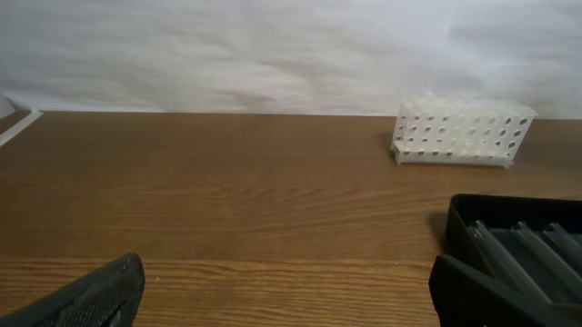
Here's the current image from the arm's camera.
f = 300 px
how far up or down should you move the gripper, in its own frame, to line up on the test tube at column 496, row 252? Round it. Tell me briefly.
The gripper should go 15 centimeters down.
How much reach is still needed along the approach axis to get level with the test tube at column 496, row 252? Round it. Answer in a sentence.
In the gripper's forward direction, the gap from the tips to the test tube at column 496, row 252 measures 18 centimeters.
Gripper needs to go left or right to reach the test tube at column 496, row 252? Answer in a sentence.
Relative to the end effector, the test tube at column 496, row 252 falls on the right.
